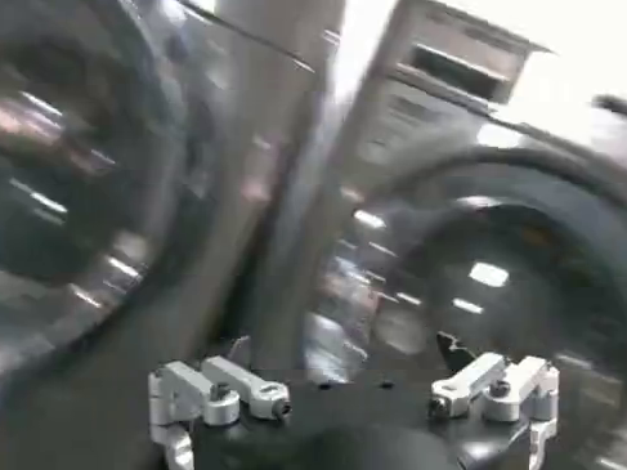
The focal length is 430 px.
Q1. Please report the distance between the lens and the spot at (182, 198). [cm]
A1. 66.6 centimeters or so.

Q2. distance camera the spot at (119, 416)
[cm]
A2. That's 67.3 centimeters.

Q3. How far is the spot at (166, 86) away from the spot at (556, 37)? [cm]
A3. Around 61.2 centimeters.

Q4. What's the camera depth reading for the spot at (43, 273)? [cm]
A4. The spot at (43, 273) sits about 70.0 centimeters away.

Q5. What's the camera depth reading for the spot at (209, 101)? [cm]
A5. Approximately 67.5 centimeters.

Q6. how far away is the spot at (61, 103) from the spot at (182, 198)
[cm]
A6. Approximately 25.1 centimeters.

Q7. Distance of the spot at (166, 86) from the lens? [cm]
A7. 63.7 centimeters, roughly.

Q8. If you stretched a string from the spot at (209, 101) straight to the spot at (119, 416), how long would it be? [cm]
A8. 51.5 centimeters or so.

